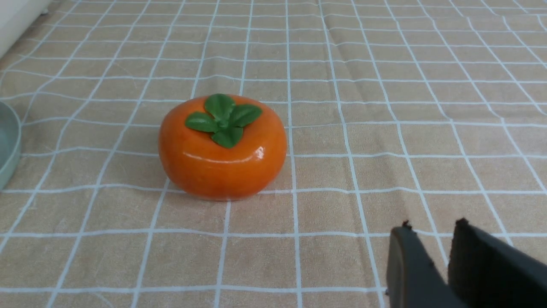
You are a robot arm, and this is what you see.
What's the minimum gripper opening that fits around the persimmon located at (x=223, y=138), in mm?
About 87 millimetres across.
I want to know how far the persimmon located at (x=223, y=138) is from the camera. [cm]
I'd say 25.4 centimetres.
